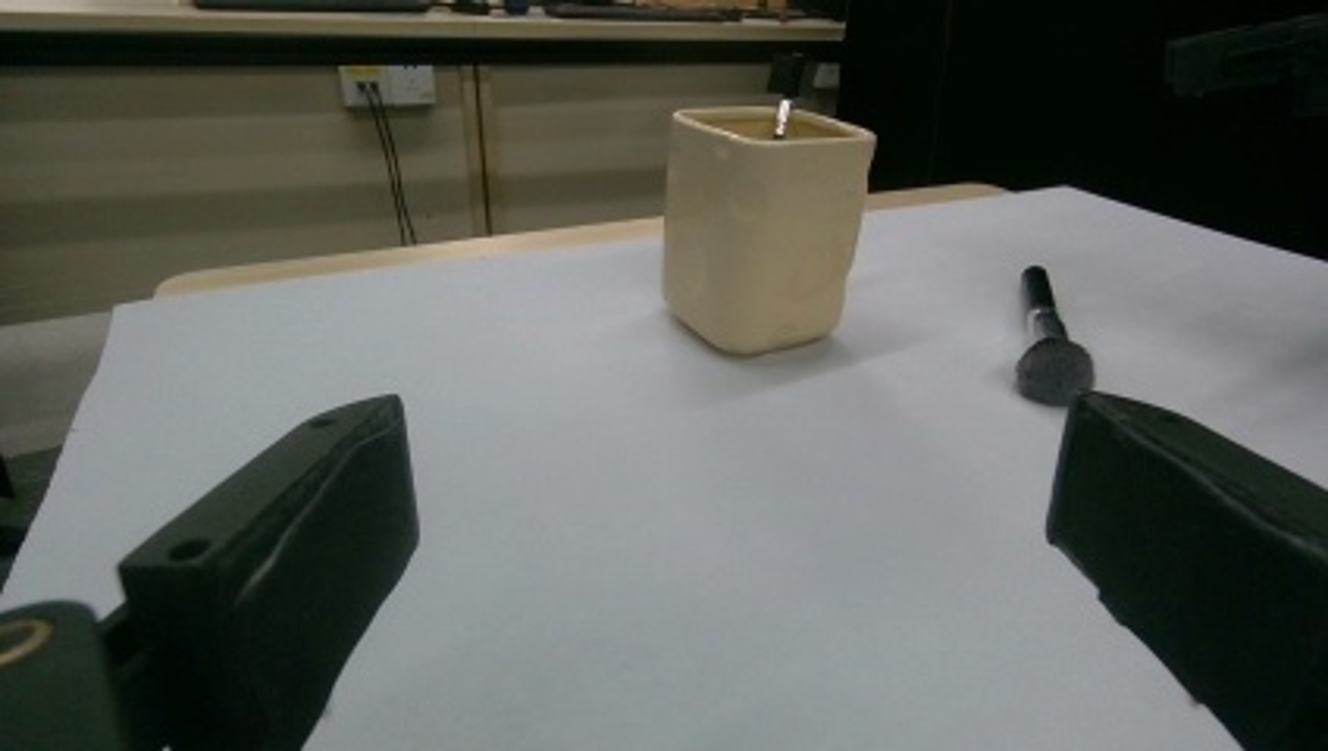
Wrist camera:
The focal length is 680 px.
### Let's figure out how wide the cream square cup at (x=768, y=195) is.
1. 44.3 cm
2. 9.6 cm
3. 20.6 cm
2

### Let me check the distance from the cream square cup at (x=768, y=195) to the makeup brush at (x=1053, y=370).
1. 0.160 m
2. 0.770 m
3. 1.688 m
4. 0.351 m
1

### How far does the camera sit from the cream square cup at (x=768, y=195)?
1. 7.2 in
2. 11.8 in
2

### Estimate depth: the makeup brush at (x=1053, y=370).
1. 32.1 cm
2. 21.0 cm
1

